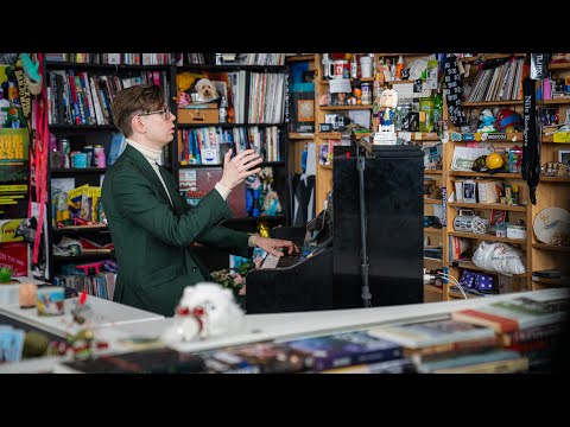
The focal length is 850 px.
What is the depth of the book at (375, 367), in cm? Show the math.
Opposite edges: (321, 372), (414, 365)
Real span ≈ 27.0 cm
Span in the image = sqrt((414 - 321)^2 + (372 - 365)^2) = 93 px
Distance = focal length * real span / span in the image = 850 * 27.0 / 93 = 246.8 cm
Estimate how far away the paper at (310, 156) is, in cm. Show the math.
Opposite edges: (312, 142), (310, 175)
Real span ≈ 28.8 cm
Span in the image = sqrt((312 - 310)^2 + (175 - 142)^2) = 33 px
Distance = focal length * real span / span in the image = 850 * 28.8 / 33 = 741.8 cm
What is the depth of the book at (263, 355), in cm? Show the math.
Opposite edges: (202, 357), (309, 357)
Real span ≈ 29.9 cm
Span in the image = 309 - 202 = 107 px
Distance = focal length * real span / span in the image = 850 * 29.9 / 107 = 237.5 cm
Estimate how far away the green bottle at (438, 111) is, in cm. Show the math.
Opposite edges: (437, 92), (437, 136)
Real span ≈ 33.2 cm
Span in the image = 136 - 92 = 44 px
Distance = focal length * real span / span in the image = 850 * 33.2 / 44 = 641.4 cm
